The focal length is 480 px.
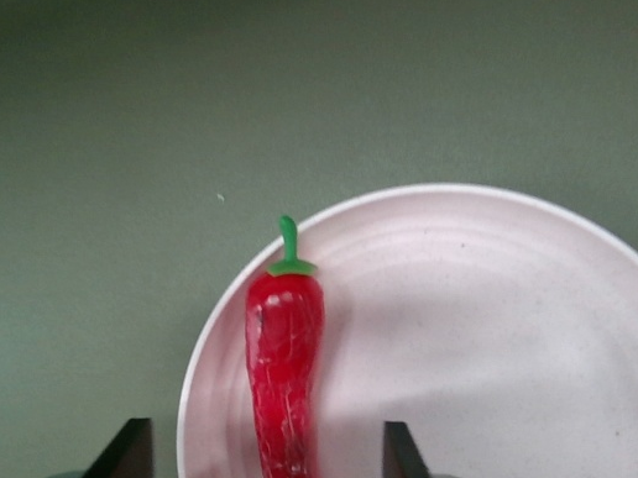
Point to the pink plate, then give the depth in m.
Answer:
(492, 362), 0.187 m

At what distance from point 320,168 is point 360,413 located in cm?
10.3

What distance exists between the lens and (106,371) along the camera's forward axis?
213 millimetres

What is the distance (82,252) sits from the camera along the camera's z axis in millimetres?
219

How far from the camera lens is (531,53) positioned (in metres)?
0.199

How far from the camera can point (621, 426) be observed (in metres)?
0.177

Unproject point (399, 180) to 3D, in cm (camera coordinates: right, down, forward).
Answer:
(3.3, -2.4, 20.2)

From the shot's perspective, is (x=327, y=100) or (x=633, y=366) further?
(x=327, y=100)

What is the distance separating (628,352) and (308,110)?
15.6 centimetres

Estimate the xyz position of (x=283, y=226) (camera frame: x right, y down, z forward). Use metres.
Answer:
(-0.014, -0.005, 0.182)

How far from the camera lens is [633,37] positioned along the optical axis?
194 mm

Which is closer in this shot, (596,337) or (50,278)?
(596,337)

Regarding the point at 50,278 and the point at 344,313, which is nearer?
the point at 344,313

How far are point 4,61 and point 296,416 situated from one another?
0.726 feet

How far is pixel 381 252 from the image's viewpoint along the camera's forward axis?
19.2cm

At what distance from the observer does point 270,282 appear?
0.176 metres

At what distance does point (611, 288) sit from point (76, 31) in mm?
257

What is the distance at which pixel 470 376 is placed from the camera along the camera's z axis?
7.40 inches

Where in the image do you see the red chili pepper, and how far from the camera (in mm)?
[288,399], 174 mm
